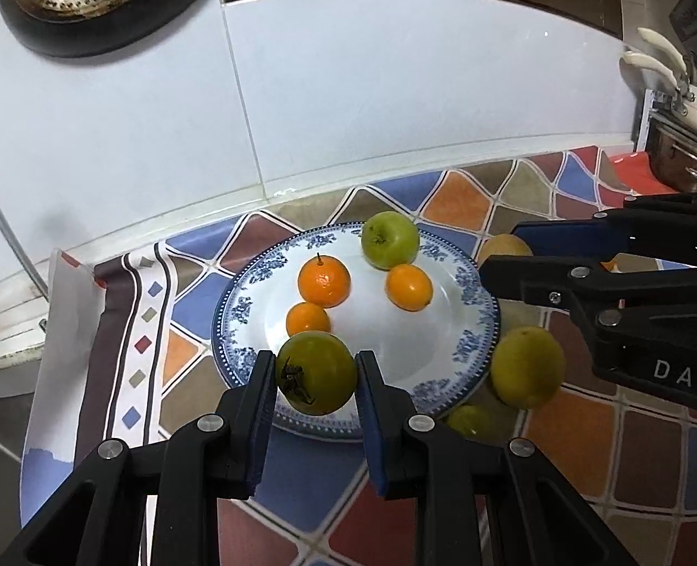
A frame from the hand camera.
In the depth comparison of the surface at 275,445 and the surface at 252,138, the closer one is the surface at 275,445.
Comparing the surface at 167,199 and the surface at 333,466, the more distant object is the surface at 167,199.
Relative to the camera, the surface at 215,265 sits at a depth of 32.0 centimetres.
Along the camera's viewing axis, the surface at 396,455 is 7.4 centimetres out.
From where the picture was taken, the surface at 152,276 is about 30.6 centimetres away.
